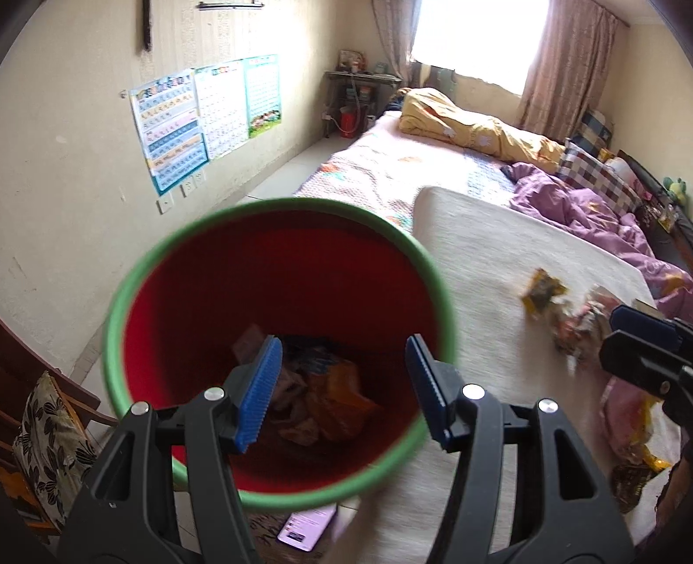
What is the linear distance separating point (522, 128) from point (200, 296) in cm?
295.5

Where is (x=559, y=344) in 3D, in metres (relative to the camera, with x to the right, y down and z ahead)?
(0.213, 0.065, 0.202)

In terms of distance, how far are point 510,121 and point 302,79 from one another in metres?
2.03

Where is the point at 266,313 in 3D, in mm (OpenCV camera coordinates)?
(-86, 34, 283)

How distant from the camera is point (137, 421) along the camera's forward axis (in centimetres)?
5.4

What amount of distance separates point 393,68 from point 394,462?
2905 millimetres

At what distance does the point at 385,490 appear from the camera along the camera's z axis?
13.7cm

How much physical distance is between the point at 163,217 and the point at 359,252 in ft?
4.41

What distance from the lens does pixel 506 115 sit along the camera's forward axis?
195.1 centimetres

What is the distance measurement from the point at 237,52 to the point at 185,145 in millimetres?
644

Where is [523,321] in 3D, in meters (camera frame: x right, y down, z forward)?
(0.180, 0.042, 0.230)

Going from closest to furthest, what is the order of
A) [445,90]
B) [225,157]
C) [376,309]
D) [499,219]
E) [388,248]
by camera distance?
[388,248] < [376,309] < [499,219] < [225,157] < [445,90]

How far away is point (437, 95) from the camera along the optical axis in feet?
4.75

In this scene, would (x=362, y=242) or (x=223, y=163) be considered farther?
(x=223, y=163)

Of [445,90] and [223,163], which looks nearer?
[223,163]

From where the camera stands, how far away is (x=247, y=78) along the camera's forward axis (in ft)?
4.00

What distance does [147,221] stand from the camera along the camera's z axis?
103.4 centimetres

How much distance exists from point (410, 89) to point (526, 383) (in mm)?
2525

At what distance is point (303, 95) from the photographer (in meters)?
1.85

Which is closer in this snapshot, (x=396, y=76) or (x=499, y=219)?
(x=499, y=219)

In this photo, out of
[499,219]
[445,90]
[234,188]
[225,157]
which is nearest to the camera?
[499,219]

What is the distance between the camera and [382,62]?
2.03 meters

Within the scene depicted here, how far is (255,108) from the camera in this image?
56.53 inches
